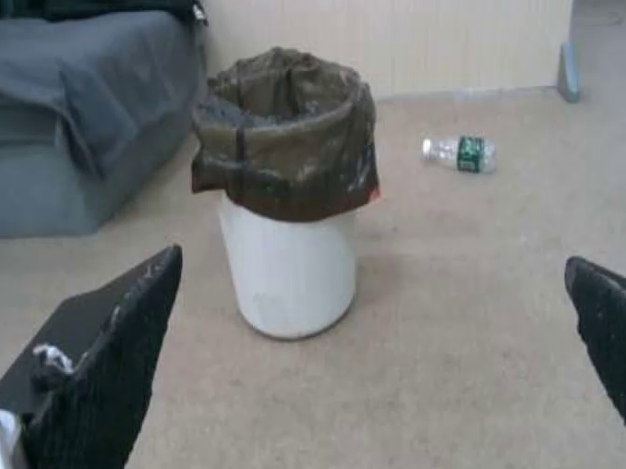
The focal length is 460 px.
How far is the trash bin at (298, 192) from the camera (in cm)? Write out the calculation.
Actual size ≈ 21.0 cm
Edge pixels: (222, 196), (378, 189)
Size in the image = √((378 − 222)² + (196 − 189)²) = 156 px
Depth = focal length × actual size ÷ size in the image = 460 × 21.0 ÷ 156 = 61.9 cm
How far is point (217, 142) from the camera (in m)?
0.56
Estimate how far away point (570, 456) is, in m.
0.48
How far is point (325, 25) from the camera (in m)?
1.51
